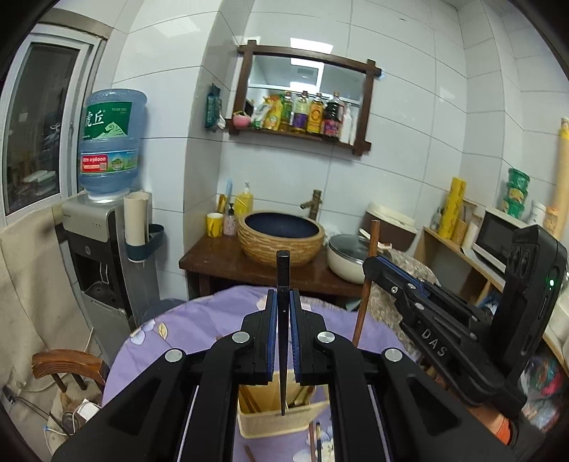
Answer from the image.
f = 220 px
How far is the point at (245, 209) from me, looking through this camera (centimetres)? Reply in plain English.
The distance between the lens and the point at (245, 209) is 113.0 centimetres.
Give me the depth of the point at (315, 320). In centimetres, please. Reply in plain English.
The point at (315, 320) has a depth from the camera of 9.1 centimetres.
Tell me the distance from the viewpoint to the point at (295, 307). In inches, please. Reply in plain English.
The z-distance from the camera to the point at (295, 307) is 3.9 inches.
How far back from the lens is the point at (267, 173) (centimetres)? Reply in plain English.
In camera coordinates, the point at (267, 173) has a depth of 113.6 centimetres.
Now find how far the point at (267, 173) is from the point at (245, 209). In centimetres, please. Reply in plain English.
The point at (267, 173) lies at a distance from the point at (245, 209) of about 22.8 centimetres.
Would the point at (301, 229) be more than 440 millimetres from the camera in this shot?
yep
